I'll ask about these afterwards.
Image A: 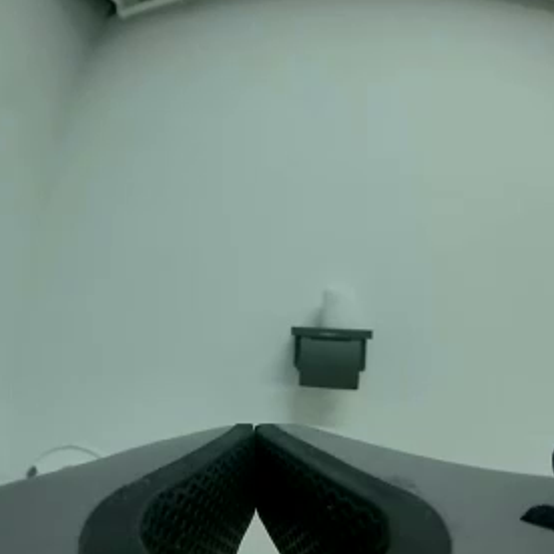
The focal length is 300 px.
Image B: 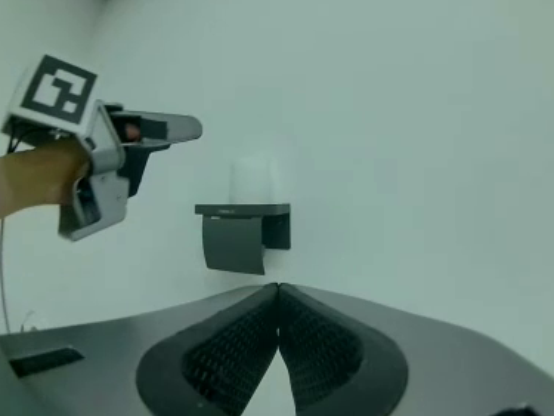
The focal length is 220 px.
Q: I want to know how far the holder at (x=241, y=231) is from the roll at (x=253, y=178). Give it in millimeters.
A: 115
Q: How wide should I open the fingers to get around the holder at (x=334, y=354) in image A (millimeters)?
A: 154
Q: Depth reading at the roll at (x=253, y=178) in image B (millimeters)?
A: 450
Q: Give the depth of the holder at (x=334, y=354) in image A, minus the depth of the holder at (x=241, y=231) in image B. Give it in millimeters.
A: 237
